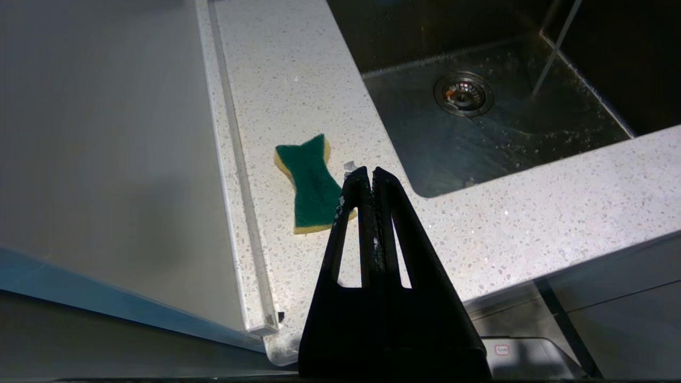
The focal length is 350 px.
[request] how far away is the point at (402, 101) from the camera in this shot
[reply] ~0.701 m
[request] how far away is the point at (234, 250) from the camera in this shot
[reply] ~0.313 m
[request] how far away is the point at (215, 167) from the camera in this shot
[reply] ~0.334 m
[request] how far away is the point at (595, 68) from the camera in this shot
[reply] ~0.700 m
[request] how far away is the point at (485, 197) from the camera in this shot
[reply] ~0.353 m
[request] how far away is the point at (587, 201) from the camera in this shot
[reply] ~0.342 m
